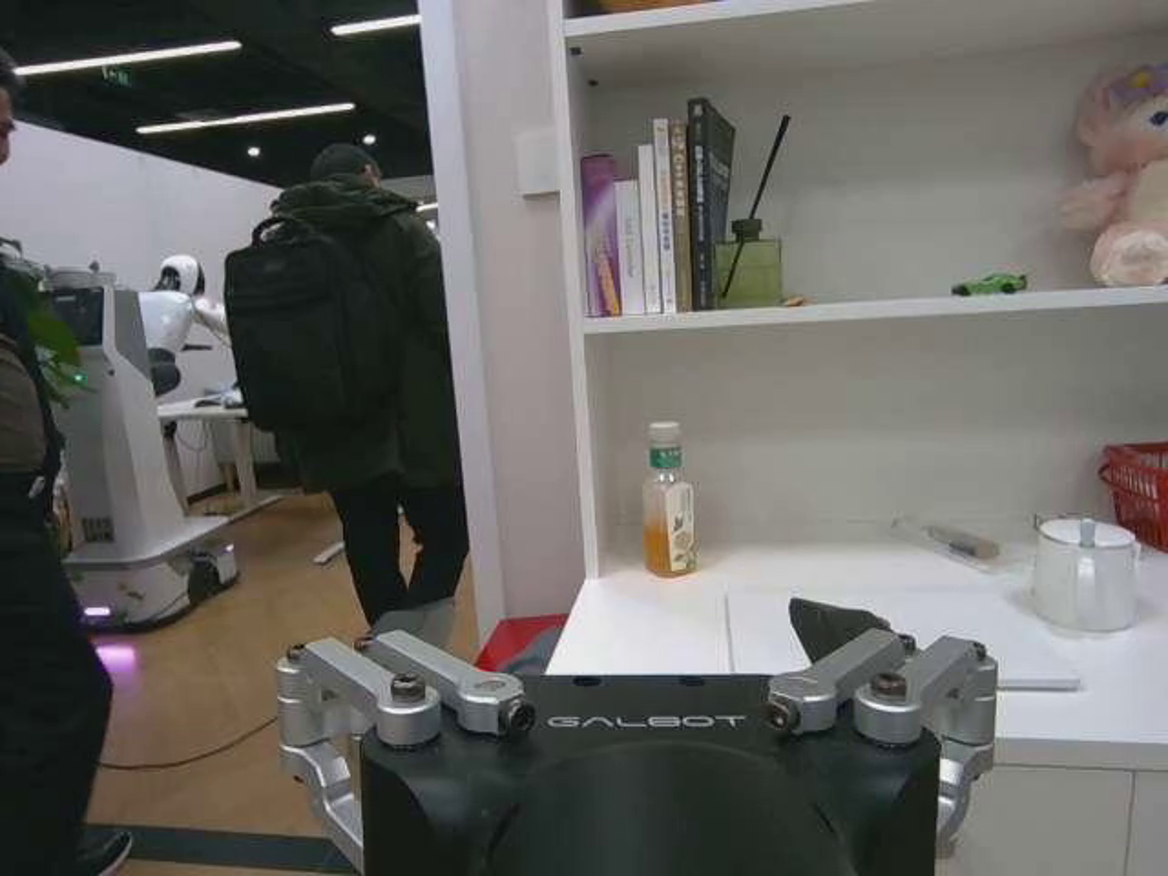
What would you say the width of the drink bottle is?
Answer:
6.7 centimetres
how long the drink bottle in real life
Answer:
20.2 centimetres
Okay, the tiny green toy car versus the white teapot: which one's closer to the camera?
Answer:
the white teapot
Kindly provide the distance between the tiny green toy car and the white teapot.
Answer:
35.3 centimetres
What depth would a depth sensor at the camera report for the drink bottle?
Answer:
92.7 centimetres
